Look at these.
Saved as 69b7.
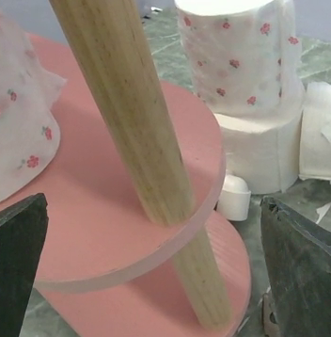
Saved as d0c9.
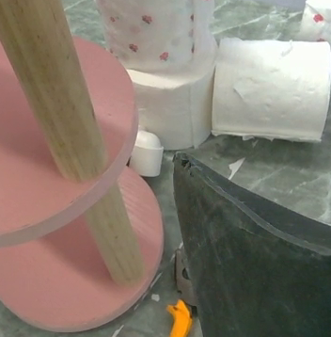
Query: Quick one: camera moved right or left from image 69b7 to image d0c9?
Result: Right.
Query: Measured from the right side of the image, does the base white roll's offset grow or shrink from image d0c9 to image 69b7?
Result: Shrink.
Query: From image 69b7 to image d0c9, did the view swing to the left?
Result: No.
